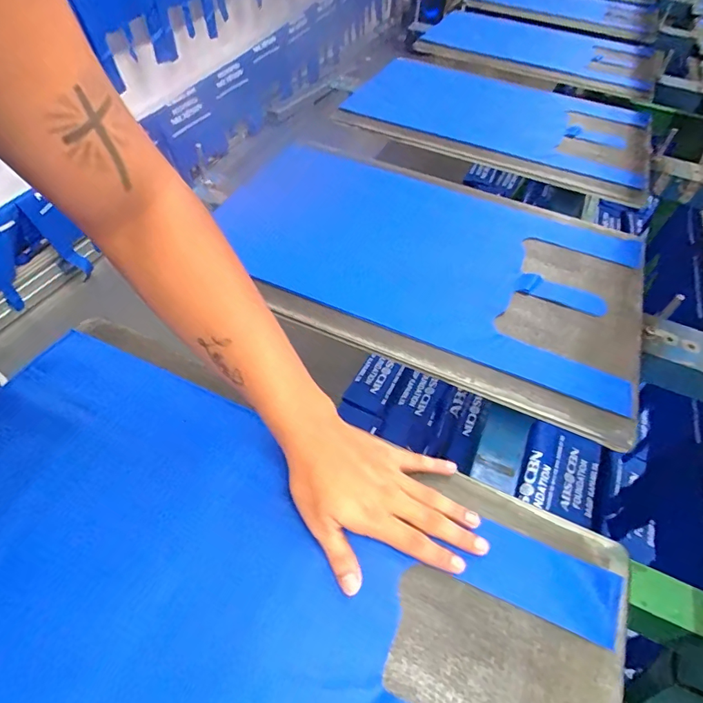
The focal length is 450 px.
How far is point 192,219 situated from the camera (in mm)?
352

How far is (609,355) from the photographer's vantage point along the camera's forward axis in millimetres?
525

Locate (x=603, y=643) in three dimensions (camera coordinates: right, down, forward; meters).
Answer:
(0.196, 0.228, 0.349)

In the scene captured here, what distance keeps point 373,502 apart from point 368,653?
106mm

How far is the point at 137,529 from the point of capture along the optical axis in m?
0.390

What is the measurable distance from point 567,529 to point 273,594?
261mm

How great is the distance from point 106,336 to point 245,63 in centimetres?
201.4

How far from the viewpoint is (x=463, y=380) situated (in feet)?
1.641

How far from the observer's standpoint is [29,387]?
1.510 ft

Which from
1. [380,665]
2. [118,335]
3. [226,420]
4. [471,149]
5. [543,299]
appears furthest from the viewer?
[471,149]

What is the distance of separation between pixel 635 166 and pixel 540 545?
2.505 ft

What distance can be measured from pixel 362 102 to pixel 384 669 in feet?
4.778

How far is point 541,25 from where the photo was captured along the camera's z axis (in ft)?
4.281

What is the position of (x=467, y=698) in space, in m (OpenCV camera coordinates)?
(0.083, 0.247, 0.318)

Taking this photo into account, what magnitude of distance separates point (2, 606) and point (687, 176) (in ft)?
3.811

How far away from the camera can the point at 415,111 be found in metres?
1.244

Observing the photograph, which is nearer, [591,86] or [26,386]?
[26,386]

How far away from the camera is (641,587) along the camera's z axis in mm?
490

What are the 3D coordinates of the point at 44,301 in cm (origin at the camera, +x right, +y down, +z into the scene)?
(-113.5, -18.5, 165.2)

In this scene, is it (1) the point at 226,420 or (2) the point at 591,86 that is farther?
(2) the point at 591,86

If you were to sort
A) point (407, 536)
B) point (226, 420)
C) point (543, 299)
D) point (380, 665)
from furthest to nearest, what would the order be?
point (543, 299)
point (226, 420)
point (407, 536)
point (380, 665)

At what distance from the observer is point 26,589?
35.7 centimetres

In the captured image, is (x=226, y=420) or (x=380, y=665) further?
(x=226, y=420)
